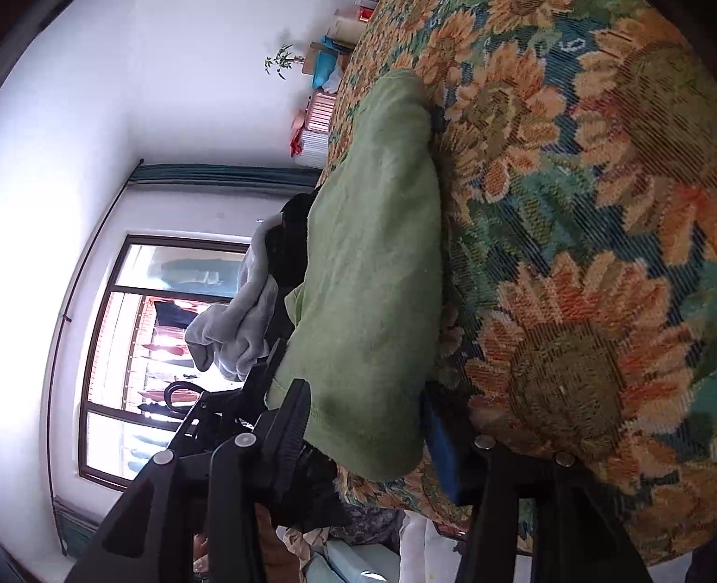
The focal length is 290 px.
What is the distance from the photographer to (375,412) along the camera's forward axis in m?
0.102

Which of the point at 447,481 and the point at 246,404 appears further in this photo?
the point at 246,404

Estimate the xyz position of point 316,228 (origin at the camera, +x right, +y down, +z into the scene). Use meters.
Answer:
(-0.035, -0.053, 0.238)

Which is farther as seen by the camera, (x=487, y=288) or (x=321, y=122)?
(x=321, y=122)

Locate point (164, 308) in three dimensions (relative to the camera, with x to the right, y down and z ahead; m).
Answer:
(-1.868, 0.132, 2.310)

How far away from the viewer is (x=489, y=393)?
3.71 inches

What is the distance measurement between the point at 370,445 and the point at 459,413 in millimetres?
38

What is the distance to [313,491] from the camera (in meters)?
0.173

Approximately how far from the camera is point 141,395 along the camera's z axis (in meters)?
1.919

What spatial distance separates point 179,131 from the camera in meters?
2.181

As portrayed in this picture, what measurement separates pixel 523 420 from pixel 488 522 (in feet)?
0.148

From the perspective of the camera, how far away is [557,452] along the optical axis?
65 millimetres

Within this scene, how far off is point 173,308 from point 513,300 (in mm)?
2901

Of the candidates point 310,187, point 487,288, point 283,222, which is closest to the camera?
point 487,288

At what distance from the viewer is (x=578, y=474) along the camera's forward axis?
0.166 feet

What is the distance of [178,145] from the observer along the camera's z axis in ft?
7.613

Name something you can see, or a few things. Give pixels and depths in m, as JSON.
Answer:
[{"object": "green garment", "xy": [375, 264], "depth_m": 0.118}, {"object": "grey garment", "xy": [231, 325], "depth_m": 0.364}, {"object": "sunflower cloth", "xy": [588, 264], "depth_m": 0.059}]

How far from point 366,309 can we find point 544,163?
3.41 inches
